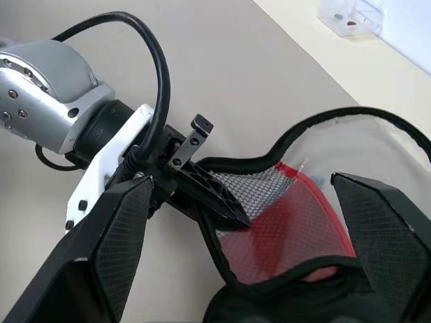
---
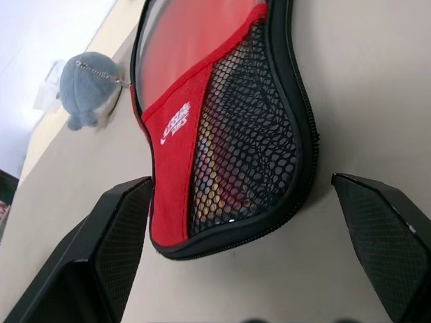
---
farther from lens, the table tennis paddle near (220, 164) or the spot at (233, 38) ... spot at (233, 38)
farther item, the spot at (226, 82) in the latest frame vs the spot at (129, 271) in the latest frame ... spot at (226, 82) in the latest frame
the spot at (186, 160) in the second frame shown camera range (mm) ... 159
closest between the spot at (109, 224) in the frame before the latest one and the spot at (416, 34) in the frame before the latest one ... spot at (109, 224) in the frame before the latest one
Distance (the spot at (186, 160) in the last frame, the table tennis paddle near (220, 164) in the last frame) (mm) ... 28
